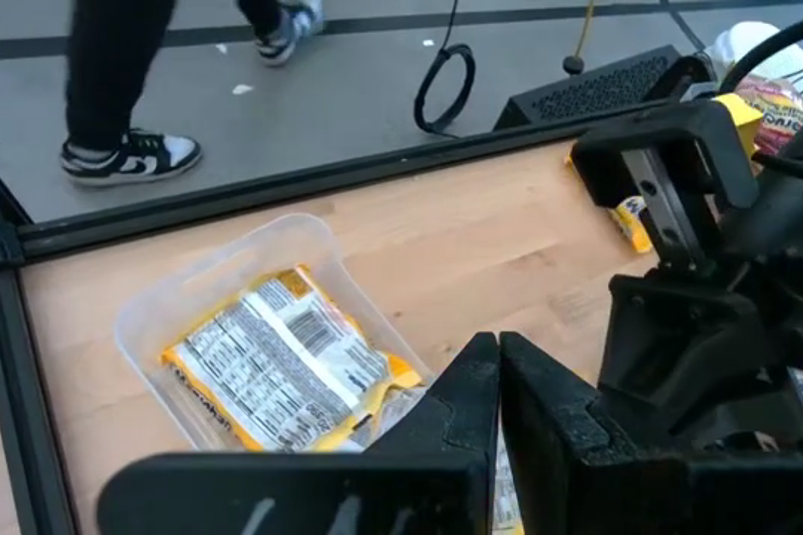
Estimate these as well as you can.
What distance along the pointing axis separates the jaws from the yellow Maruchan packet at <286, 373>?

Approximately 183 mm.

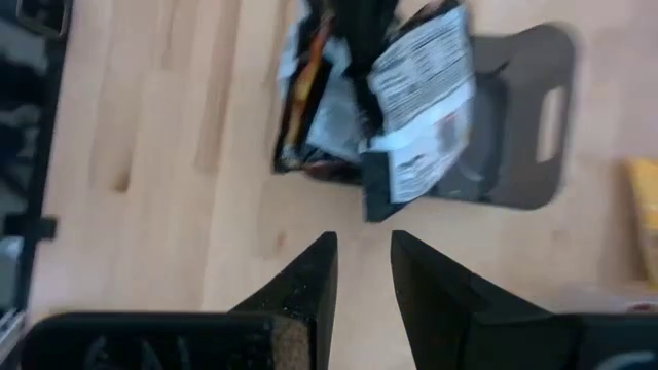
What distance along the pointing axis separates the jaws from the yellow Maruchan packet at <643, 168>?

Approximately 184 mm.

